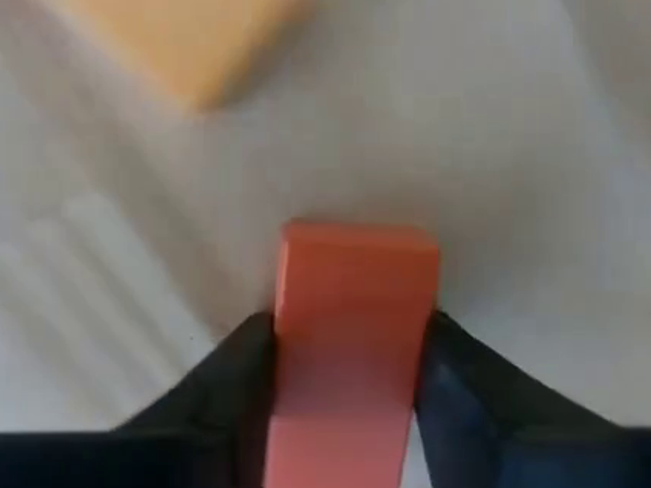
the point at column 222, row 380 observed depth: 7.2cm
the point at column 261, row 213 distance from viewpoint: 9.8cm
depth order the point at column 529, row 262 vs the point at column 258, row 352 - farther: The point at column 529, row 262
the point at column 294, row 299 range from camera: 8.7cm
